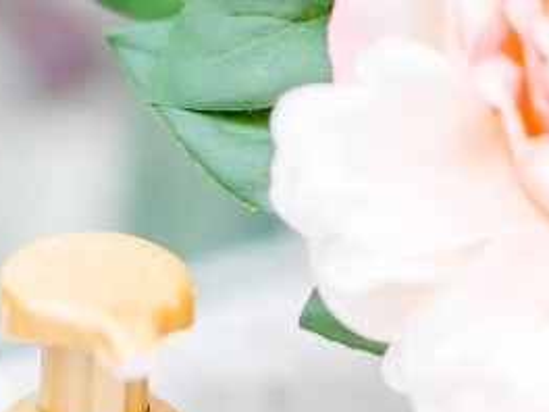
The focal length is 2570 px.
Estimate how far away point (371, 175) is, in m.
0.43
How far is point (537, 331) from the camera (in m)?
0.43
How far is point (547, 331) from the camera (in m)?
0.43
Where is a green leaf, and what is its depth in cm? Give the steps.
Position in the image: (204, 130)
Edge pixels: (117, 28), (269, 209)
Size in pixels = √((269 - 117)² + (209 - 28)²) = 236 px
Actual size ≈ 4.5 cm
Distance from the camera = focal length · actual size / size in pixels = 2570 · 4.5 / 236 = 49.0 cm
